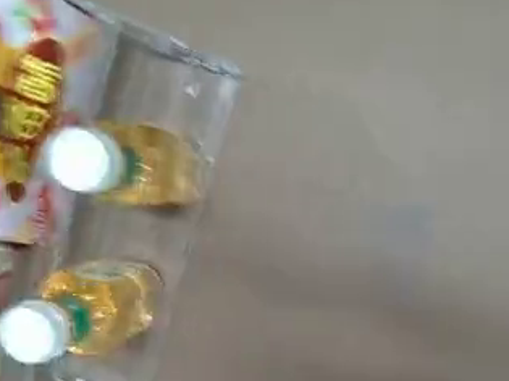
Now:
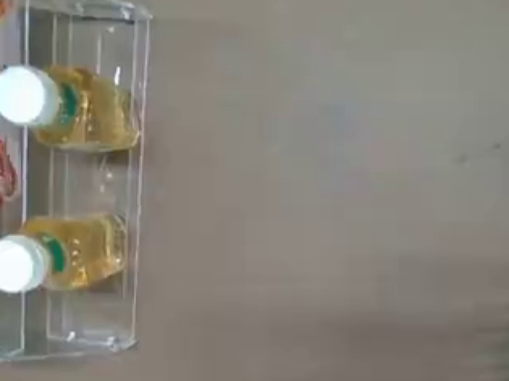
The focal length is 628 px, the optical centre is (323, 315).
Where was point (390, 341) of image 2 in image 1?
out of view
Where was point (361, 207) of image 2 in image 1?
[415, 324]
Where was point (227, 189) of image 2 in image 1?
[277, 271]
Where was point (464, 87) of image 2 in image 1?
out of view
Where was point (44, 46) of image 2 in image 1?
[119, 77]
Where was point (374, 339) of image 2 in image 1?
out of view
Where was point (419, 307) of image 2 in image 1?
out of view
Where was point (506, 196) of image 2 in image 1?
out of view
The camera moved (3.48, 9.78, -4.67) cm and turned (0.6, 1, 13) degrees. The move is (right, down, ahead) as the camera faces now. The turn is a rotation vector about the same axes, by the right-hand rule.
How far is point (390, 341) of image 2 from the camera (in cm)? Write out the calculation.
Same point in image 1: out of view, so can't triangulate
Depth by eye ≈ 60.8 cm
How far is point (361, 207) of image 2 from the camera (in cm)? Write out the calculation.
Same point in image 1: (415, 324)
Lens distortion: small
Corrected for the turn = (415, 324) rotated by (-0.6, -1, -13) degrees = (404, 311)
Disparity in y = 311 − 207 = 104 px
Pixels from centre = 311 − 315 = -4 px
Depth = (focal length × move down − pixels from centre × move ahead) ÷ disparity = (628 × 9.78 − (-4) × (-4.67)) ÷ 104 = (6141.84 − 18.68) ÷ 104 = 6123.16 ÷ 104 = 58.9 cm
